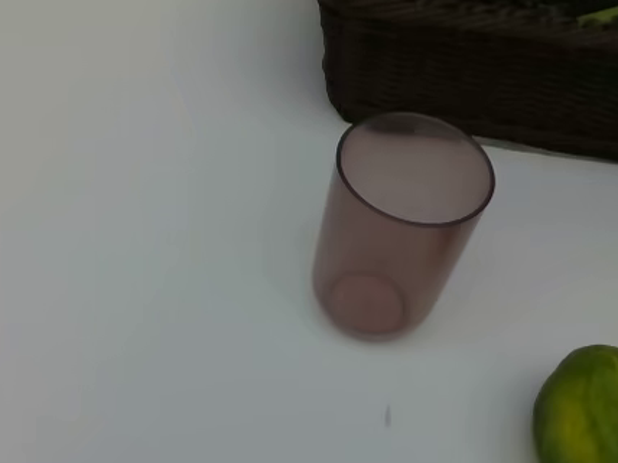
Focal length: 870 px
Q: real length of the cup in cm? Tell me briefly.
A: It's about 10.8 cm long.
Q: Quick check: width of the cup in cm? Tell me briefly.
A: roughly 6.3 cm
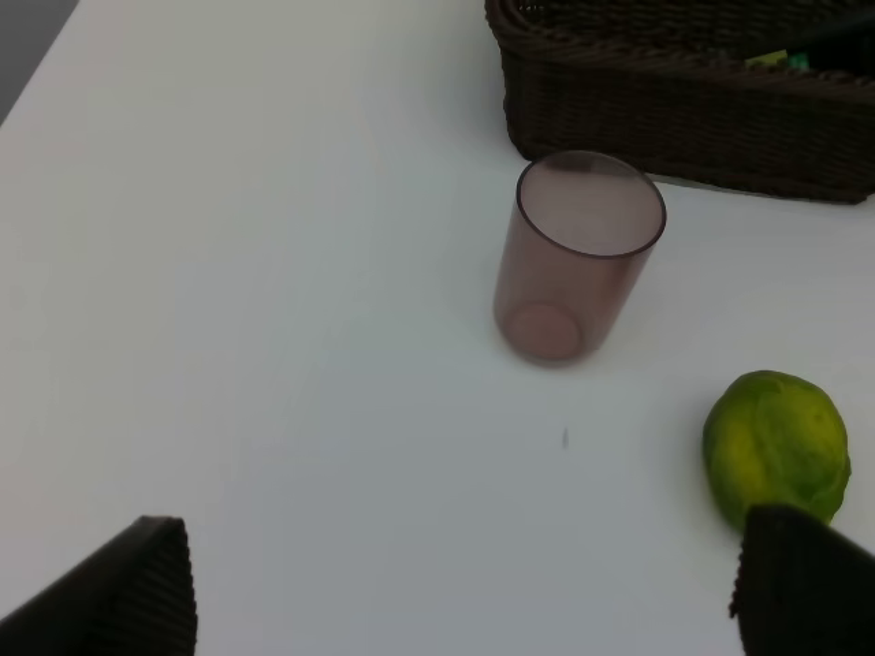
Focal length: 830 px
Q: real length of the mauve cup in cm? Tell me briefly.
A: It's about 10.8 cm long.
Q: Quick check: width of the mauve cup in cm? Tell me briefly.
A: roughly 6.6 cm
